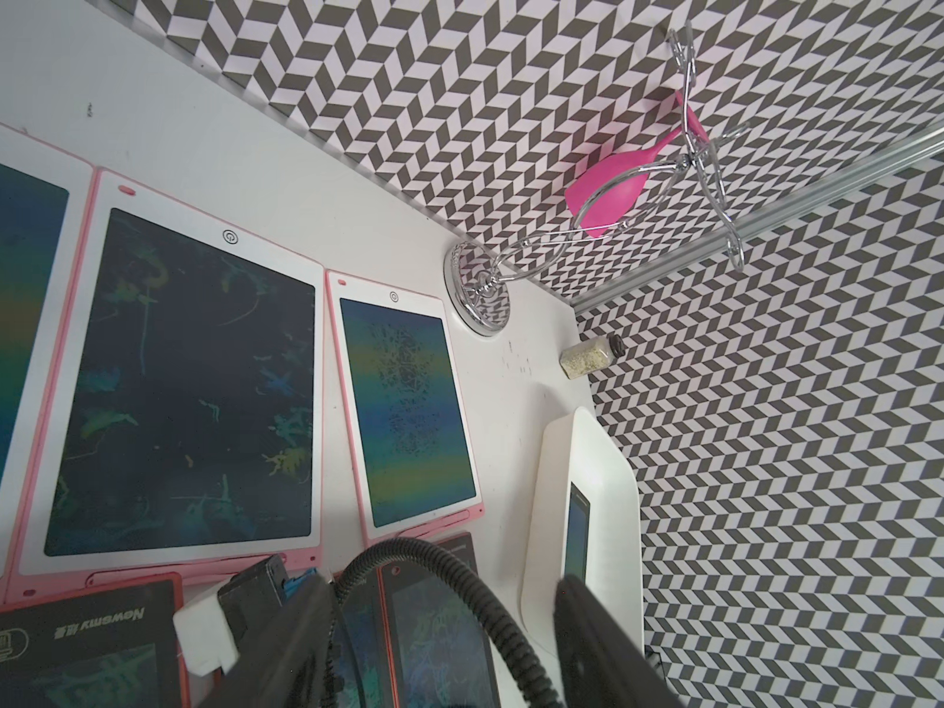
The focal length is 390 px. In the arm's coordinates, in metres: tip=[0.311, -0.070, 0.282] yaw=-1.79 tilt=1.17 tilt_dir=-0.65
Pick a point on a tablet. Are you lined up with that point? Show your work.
Tablet: pixel (412, 461)
Going straight down, the gripper lands at: (140, 610)
Error right in the picture: about 0.234 m
Error up in the picture: about 0.142 m
Picture right, in the arm's axes = (cos(yaw), sin(yaw)) = (cos(-1.79), sin(-1.79)) = (-0.217, -0.976)
Picture up, in the arm's axes = (-sin(yaw), cos(yaw)) = (0.976, -0.217)
Move = error right * picture right + error up * picture up = 0.234 * (-0.217, -0.976) + 0.142 * (0.976, -0.217) = (0.088, -0.259) m
Target = tip + move = (0.311, -0.070) + (0.088, -0.259) = (0.399, -0.329) m
Length of the move = sqrt(0.088^2 + (-0.259)^2) = 0.274 m
Lined up (within 0.02 m)? 0.274 >= 0.02, so no
